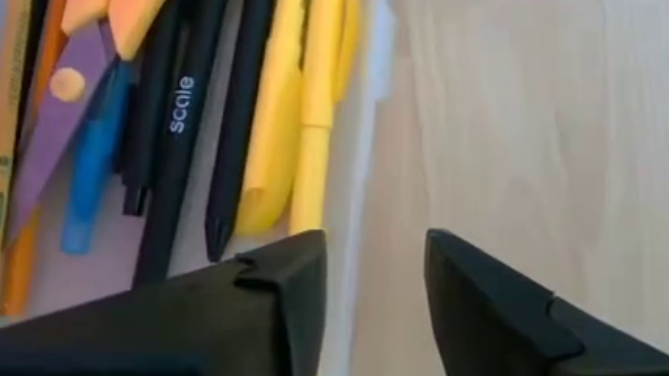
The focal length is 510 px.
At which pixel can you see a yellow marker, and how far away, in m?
(295, 97), 0.154 m

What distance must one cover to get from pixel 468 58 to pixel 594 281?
0.084 m

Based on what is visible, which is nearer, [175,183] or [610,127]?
[175,183]

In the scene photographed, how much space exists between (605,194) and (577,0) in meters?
0.070

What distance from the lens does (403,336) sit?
161mm

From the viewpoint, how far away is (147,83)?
15.3cm

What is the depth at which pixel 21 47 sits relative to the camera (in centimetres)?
14.7

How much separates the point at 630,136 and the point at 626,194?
20 mm

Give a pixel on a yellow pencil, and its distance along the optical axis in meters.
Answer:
(7,145), 0.144 meters

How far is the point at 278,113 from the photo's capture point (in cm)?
15.1

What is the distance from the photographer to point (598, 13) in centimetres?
18.1

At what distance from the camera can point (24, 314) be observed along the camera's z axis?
15.4cm

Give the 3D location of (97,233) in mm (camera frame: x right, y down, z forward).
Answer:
(-76, 14, 159)

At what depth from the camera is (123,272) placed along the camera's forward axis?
0.518ft

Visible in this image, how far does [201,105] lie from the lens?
0.159 meters

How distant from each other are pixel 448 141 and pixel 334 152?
1.51 inches

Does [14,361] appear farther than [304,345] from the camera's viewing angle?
No

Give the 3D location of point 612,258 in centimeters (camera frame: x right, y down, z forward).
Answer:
(9.0, 2.3, 16.8)

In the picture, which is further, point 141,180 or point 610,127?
point 610,127
